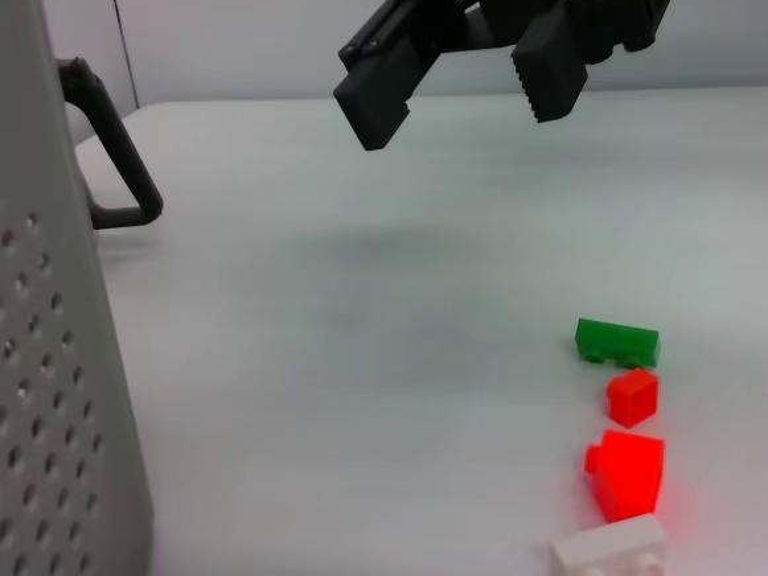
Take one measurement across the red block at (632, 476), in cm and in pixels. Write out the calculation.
Real span ≈ 2.3 cm
Edge pixels: (587, 476), (662, 476)
Span in pixels = 662 - 587 = 75 px
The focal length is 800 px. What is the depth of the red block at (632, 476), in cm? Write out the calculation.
Distance from the camera = focal length * real span / span in pixels = 800 * 2.3 / 75 = 24.5 cm
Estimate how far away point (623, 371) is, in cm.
32.4
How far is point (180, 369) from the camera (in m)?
0.344
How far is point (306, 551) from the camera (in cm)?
24.8
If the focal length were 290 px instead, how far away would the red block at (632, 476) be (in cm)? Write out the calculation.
Distance from the camera = focal length * real span / span in pixels = 290 * 2.3 / 75 = 8.9 cm
